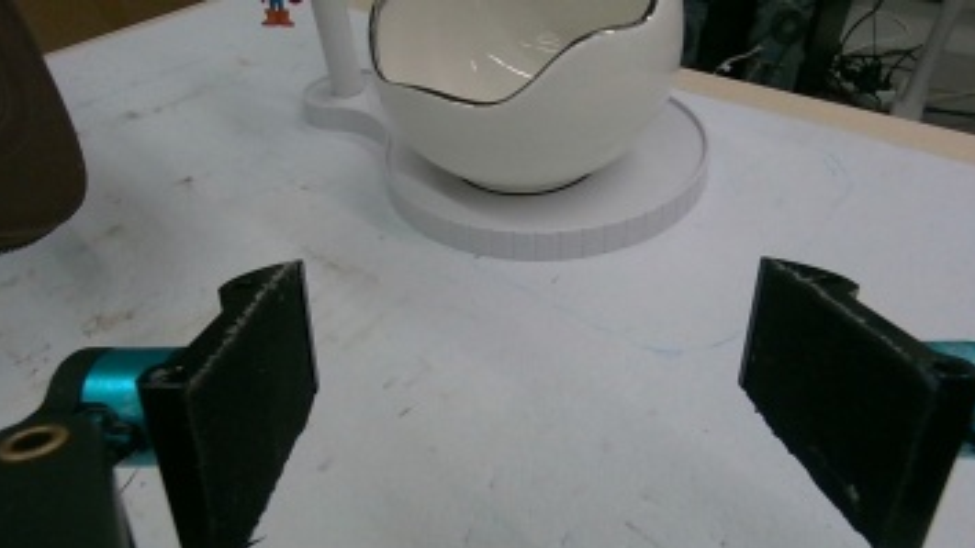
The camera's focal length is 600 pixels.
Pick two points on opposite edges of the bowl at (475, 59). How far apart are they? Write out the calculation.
Actual size ~ 11.7 cm
Edge pixels: (381, 96), (667, 96)
Apparent size = 667 - 381 = 286 px
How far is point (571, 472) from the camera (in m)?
0.188
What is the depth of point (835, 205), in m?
0.276
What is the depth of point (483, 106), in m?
0.221
